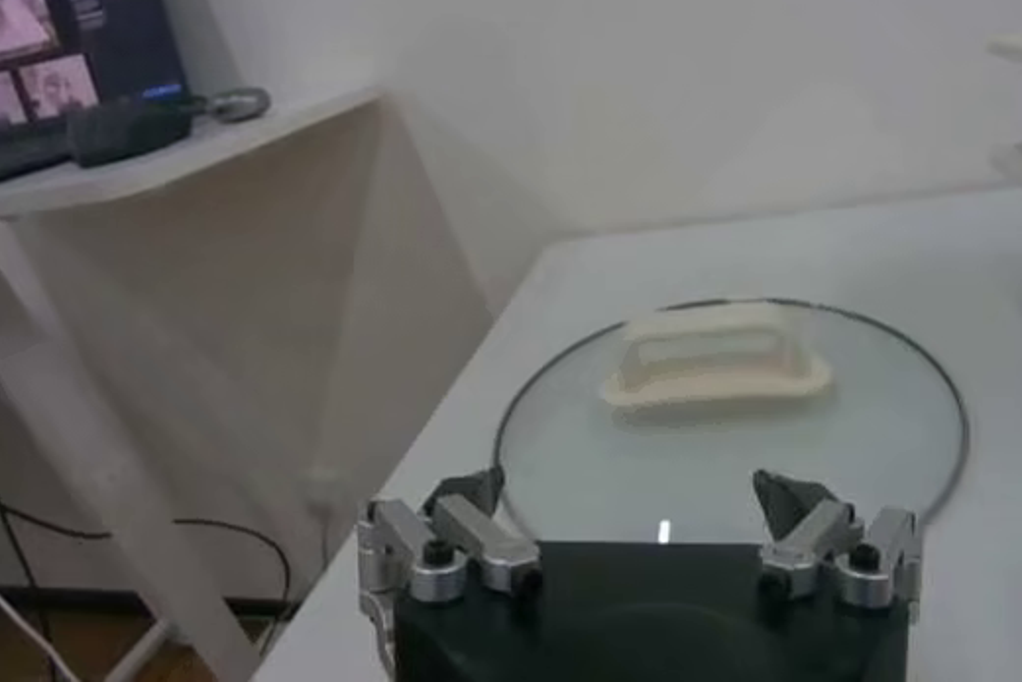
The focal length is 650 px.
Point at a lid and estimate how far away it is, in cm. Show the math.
Pixel: (616, 474)
Opposite edges: (500, 461), (957, 394)
Size in pixels = √((957 - 500)² + (461 - 394)²) = 462 px
Real size ≈ 28.1 cm
Depth = focal length × real size / size in pixels = 650 × 28.1 / 462 = 39.5 cm
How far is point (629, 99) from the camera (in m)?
0.671
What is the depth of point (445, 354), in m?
0.870
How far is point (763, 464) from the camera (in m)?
0.363
